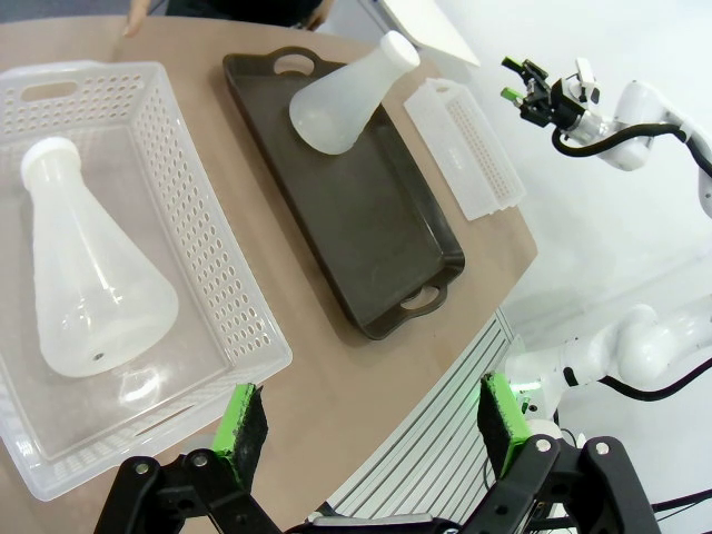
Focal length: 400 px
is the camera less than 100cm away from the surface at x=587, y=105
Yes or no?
yes
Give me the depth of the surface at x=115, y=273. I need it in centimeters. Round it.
23
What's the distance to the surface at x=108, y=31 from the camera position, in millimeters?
342
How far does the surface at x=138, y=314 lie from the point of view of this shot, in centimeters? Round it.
23
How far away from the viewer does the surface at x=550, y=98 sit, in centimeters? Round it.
65
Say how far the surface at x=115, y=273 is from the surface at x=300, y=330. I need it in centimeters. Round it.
21
